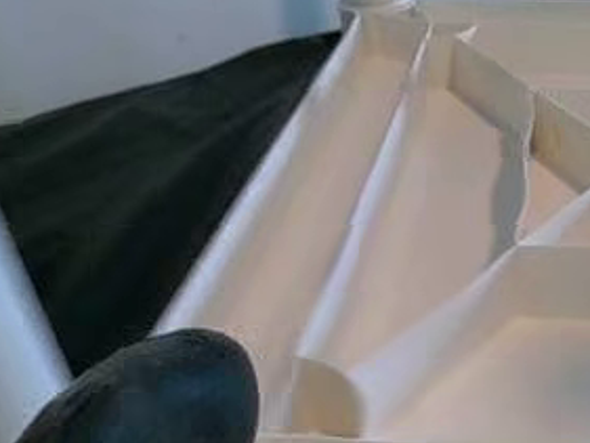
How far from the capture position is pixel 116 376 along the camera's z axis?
0.261ft

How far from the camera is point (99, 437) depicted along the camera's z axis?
0.232ft

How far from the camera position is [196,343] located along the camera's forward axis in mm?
96

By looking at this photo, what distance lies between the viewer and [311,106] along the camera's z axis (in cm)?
35.6

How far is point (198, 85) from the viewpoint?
598mm

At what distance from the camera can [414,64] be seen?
420 mm

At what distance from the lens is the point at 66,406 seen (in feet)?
0.245

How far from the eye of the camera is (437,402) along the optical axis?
0.691ft
